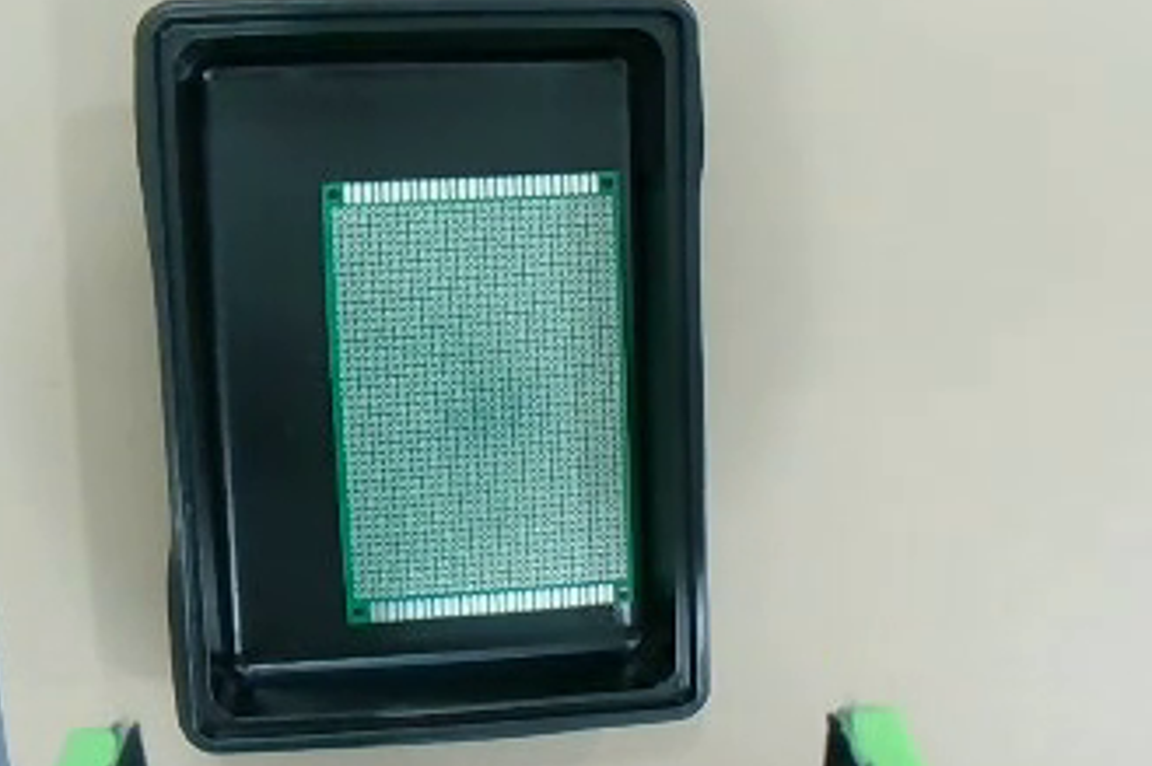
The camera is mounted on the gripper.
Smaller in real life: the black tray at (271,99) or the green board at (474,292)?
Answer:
green board
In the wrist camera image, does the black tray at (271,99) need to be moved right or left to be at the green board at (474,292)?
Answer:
right
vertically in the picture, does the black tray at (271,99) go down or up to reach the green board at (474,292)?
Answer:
down
